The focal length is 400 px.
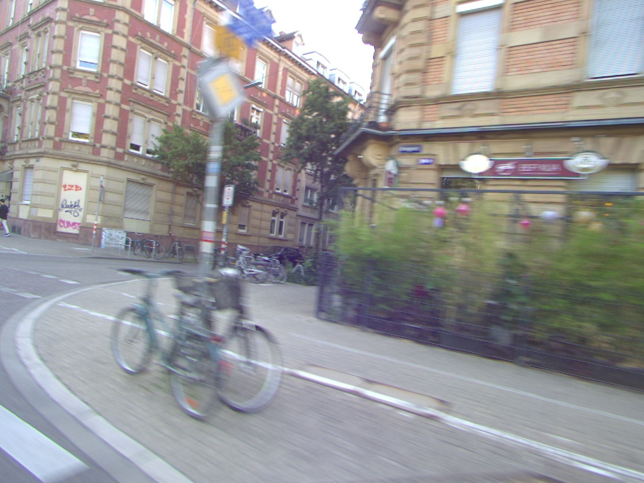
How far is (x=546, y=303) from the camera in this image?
573 centimetres

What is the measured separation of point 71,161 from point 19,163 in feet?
14.0

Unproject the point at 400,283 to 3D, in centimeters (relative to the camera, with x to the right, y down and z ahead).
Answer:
(143, 75, 722)

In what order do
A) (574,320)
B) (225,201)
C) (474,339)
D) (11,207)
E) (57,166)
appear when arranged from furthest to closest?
1. (11,207)
2. (57,166)
3. (225,201)
4. (474,339)
5. (574,320)

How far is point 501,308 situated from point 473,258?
0.93 metres

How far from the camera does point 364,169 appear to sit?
12.7 m

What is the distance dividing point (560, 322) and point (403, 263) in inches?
97.8

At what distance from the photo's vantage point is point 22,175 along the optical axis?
2222 centimetres

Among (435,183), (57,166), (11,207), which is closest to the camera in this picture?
(435,183)

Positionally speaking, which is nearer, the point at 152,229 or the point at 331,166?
the point at 331,166

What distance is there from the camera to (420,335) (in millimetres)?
6511

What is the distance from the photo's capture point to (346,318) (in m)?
7.60

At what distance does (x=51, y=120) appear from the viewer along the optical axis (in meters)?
20.6

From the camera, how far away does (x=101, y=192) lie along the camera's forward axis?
17158 mm

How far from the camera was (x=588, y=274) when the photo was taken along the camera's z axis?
18.4ft

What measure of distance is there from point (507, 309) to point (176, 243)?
1825 centimetres

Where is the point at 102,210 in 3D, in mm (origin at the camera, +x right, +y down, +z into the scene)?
(-11625, -1577, 21066)

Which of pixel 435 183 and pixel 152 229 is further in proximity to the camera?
pixel 152 229

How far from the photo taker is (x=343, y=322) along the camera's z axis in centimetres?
756

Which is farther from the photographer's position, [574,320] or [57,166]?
[57,166]

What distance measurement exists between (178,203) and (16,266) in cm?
1392

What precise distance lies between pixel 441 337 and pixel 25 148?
24760mm

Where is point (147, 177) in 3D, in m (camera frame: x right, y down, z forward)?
(-10.07, -3.52, 22.93)
